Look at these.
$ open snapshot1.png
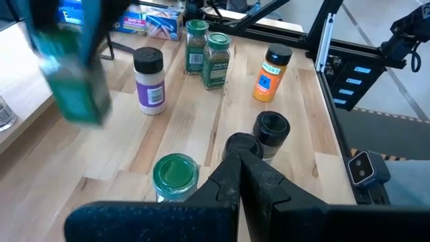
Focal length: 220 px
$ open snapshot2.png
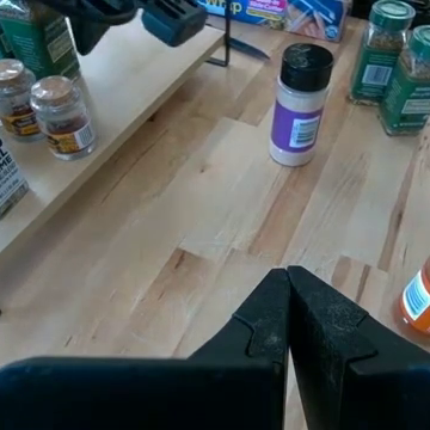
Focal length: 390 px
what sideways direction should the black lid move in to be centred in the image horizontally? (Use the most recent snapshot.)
left

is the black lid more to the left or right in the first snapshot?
left

